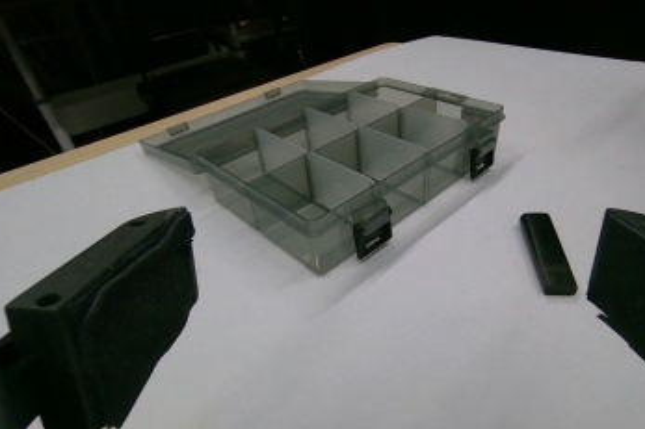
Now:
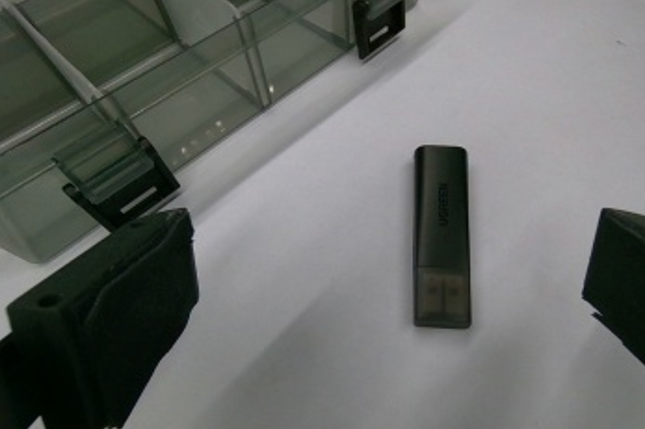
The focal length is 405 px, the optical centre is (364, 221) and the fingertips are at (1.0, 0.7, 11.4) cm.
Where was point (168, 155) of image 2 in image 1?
[392, 218]
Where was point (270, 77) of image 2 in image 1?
[429, 186]
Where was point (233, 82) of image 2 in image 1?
[403, 192]
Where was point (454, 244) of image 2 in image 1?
[555, 252]
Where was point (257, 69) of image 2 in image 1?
[427, 180]
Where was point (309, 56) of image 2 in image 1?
[441, 180]
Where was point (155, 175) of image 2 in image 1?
[384, 228]
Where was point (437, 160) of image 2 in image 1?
[535, 220]
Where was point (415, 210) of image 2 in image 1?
[528, 242]
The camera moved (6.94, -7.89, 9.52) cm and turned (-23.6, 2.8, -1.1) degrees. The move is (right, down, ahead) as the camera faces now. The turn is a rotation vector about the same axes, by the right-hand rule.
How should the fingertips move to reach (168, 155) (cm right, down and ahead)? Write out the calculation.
Same point in image 1: (392, 218)
Lens distortion: small
With the camera's turn undone = (392, 218) rotated by (23.6, -2.8, 1.1) degrees = (375, 41)
Disparity in x = 375 - 168 = 207 px
Pixels from centre = 375 - 364 = 11 px
Depth = (focal length * move right - pixels from centre * move ahead) / disparity = (405 * 6.94 - 11 * 9.52) / 207 = (2810.7 - 104.72) / 207 = 2705.98 / 207 = 13.1 cm
Right of the camera = (x - centre x) * depth / focal length = (168 - 364) * 13.1 / 405 = -6.3 cm
Down from the camera = (y - centre y) * depth / focal length = (155 - 221) * 13.1 / 405 = -2.1 cm
From the fingertips = (right, down, depth) - fingertips = (-6.3, -2.1, 13.1) - (1.0, 0.7, 11.4) = (-7.3, -2.8, 1.7) cm
Between the fingers? no
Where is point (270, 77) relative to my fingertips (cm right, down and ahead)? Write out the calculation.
Same point in image 1: (429, 186)
Lens distortion: small
With the camera's turn undone = (429, 186) rotated by (23.6, -2.8, 1.1) degrees = (418, 3)
Disparity in x = 418 - 270 = 148 px
Pixels from centre = 418 - 364 = 54 px
Depth = (focal length * move right - pixels from centre * move ahead) / disparity = (405 * 6.94 - 54 * 9.52) / 148 = (2810.7 - 514.08) / 148 = 2296.62 / 148 = 15.5 cm
Right of the camera = (x - centre x) * depth / focal length = (270 - 364) * 15.5 / 405 = -3.6 cm
Down from the camera = (y - centre y) * depth / focal length = (77 - 221) * 15.5 / 405 = -5.5 cm
From the fingertips = (right, down, depth) - fingertips = (-3.6, -5.5, 15.5) - (1.0, 0.7, 11.4) = (-4.6, -6.2, 4.1) cm
Between the fingers? no
